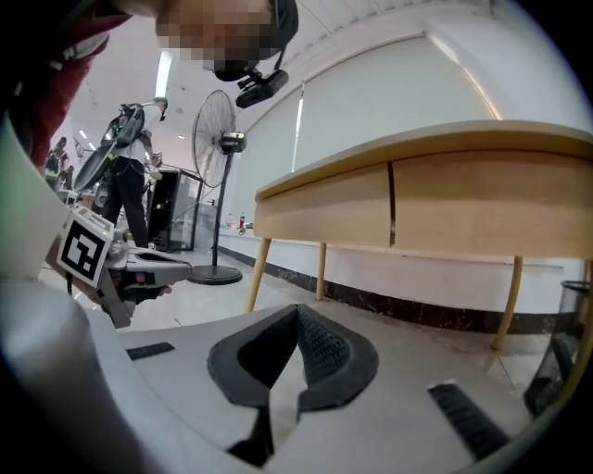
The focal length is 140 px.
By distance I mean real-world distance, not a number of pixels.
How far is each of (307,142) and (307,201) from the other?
1349 millimetres

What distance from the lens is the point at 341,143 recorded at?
100.3 centimetres

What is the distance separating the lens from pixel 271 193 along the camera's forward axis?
1.188 feet

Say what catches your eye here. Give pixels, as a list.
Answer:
- dark bin (560, 370)

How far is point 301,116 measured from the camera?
1.388 m

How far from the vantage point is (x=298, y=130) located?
138.5 cm

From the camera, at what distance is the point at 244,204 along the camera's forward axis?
2.108m

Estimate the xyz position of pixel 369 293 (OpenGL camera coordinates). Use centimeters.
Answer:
(34.7, -28.3, -60.4)

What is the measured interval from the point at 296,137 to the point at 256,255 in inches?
54.90

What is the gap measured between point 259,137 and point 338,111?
156.2cm

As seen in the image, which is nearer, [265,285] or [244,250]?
[265,285]

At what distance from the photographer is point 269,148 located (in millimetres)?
1782

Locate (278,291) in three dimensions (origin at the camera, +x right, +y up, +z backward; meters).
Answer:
(-0.120, -0.350, -0.824)

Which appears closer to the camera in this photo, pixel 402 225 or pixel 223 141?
pixel 402 225

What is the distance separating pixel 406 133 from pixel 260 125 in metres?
2.892

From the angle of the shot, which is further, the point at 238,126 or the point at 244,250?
the point at 238,126

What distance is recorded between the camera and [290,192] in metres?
0.313

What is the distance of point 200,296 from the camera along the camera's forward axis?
575 mm
